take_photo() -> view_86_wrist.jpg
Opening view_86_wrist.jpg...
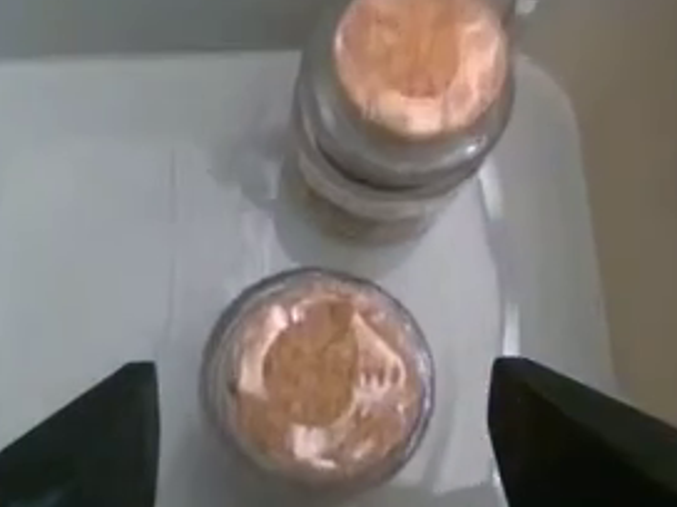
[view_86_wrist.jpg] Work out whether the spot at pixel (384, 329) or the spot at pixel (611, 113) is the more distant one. The spot at pixel (611, 113).
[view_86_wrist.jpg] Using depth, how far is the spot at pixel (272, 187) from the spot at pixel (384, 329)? 7 cm.
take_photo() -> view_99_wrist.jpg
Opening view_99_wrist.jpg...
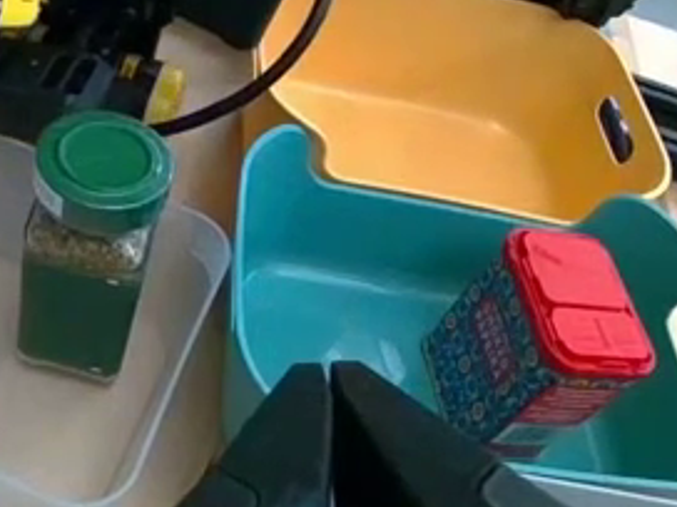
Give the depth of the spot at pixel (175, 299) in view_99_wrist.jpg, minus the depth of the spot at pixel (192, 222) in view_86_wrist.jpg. 15 cm.
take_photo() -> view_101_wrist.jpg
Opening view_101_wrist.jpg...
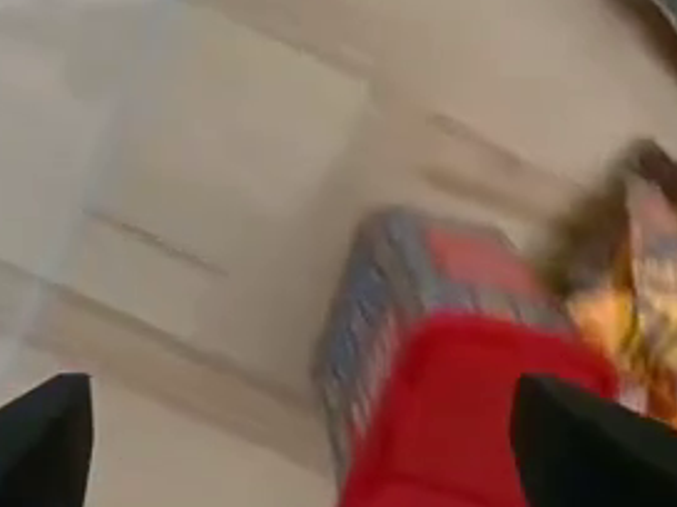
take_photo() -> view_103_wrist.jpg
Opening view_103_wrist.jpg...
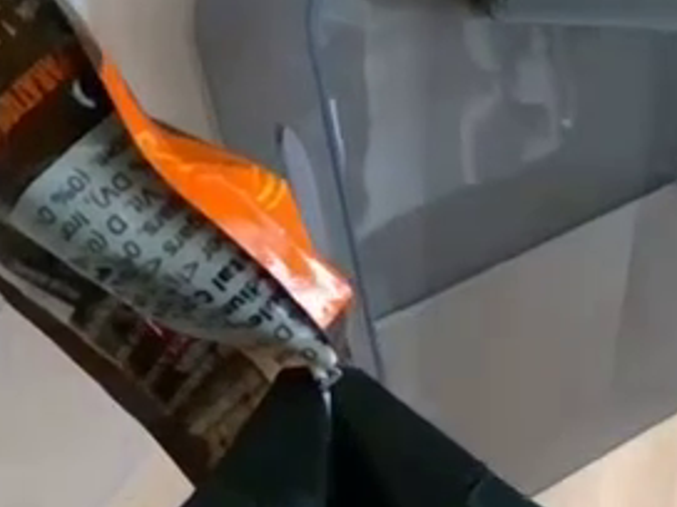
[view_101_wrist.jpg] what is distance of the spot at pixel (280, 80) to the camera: 23 cm.
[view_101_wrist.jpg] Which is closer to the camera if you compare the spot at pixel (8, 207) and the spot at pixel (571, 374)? The spot at pixel (571, 374).
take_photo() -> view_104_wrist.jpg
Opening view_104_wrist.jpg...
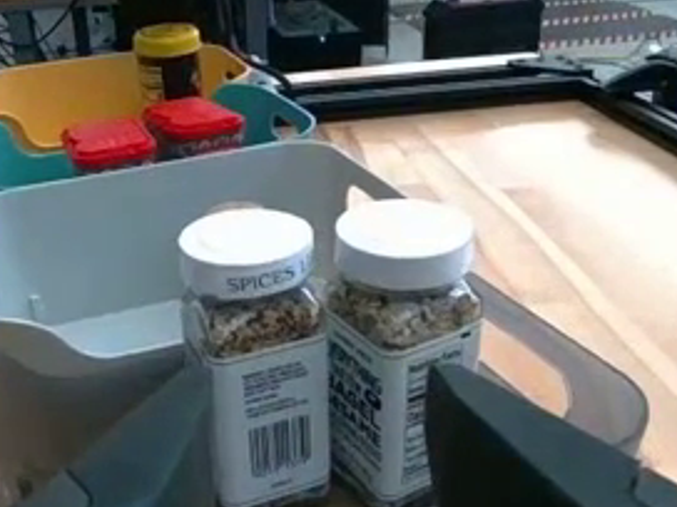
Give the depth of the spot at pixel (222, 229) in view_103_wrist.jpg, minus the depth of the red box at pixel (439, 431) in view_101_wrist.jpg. -9 cm.
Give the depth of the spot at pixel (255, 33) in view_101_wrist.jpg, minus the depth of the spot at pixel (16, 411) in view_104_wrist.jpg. -7 cm.
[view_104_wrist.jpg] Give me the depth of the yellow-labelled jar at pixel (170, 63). 58 cm.
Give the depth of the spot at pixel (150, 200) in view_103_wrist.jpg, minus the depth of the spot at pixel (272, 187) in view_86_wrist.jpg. -11 cm.
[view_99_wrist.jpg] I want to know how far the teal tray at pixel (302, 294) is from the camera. 39 cm.
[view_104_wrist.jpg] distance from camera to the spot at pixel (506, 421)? 9 cm.
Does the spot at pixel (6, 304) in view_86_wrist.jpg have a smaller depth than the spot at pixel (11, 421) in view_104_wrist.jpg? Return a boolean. True
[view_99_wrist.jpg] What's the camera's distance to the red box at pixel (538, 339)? 31 cm.
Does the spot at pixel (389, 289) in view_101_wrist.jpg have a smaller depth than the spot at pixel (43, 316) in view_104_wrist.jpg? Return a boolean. True
